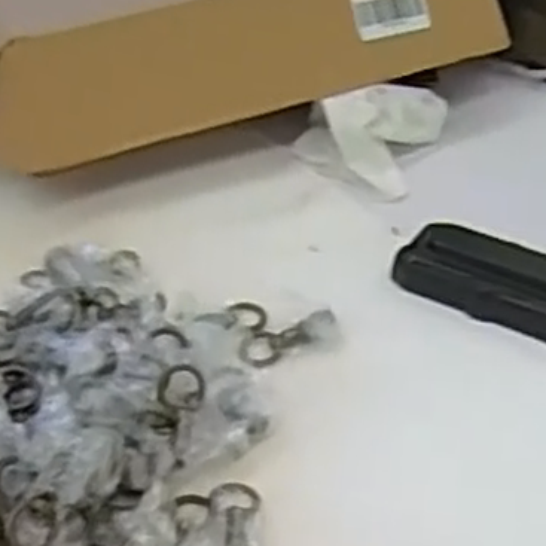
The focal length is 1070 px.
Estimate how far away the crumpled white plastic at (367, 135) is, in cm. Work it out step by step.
Opposite edges: (296, 139), (405, 195)
Physical span ≈ 7.9 cm
Span in the image = √((405 − 296)² + (195 − 139)²) = 123 px
Distance from the camera = focal length × physical span ÷ span in the image = 1070 × 7.9 ÷ 123 = 68.7 cm
